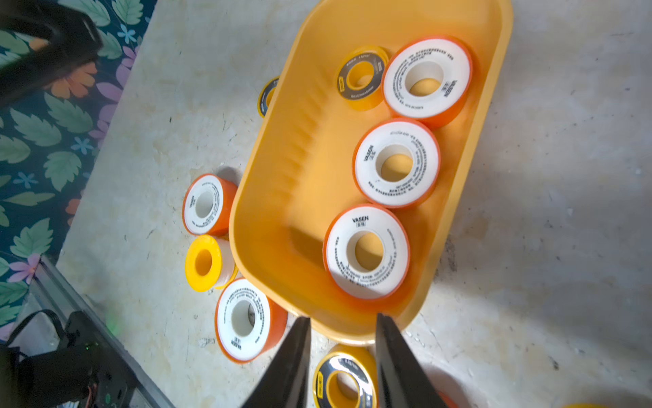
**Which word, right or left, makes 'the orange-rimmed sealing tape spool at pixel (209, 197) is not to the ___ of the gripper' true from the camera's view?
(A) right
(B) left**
(A)

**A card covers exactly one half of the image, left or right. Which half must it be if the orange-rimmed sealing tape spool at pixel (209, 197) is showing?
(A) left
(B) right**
(B)

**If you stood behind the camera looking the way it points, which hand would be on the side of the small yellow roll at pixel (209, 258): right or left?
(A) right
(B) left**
(B)

